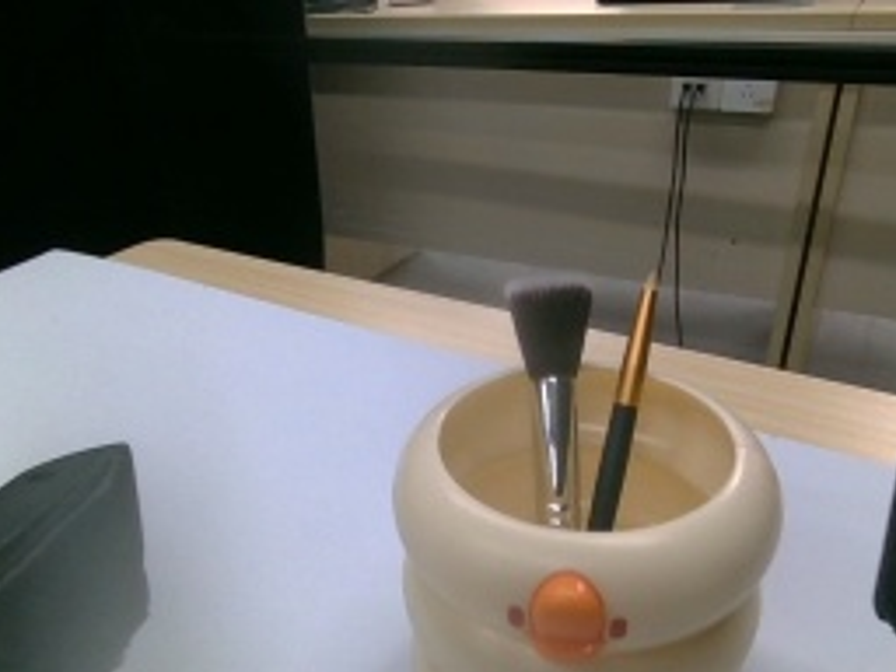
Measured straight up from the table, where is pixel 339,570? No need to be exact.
about 0 mm

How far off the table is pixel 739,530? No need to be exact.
about 93 mm

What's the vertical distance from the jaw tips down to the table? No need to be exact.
about 148 mm

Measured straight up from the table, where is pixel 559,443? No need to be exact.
about 89 mm

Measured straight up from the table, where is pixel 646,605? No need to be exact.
about 86 mm

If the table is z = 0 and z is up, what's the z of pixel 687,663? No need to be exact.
about 59 mm

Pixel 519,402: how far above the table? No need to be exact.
about 90 mm

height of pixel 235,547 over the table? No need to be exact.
about 0 mm

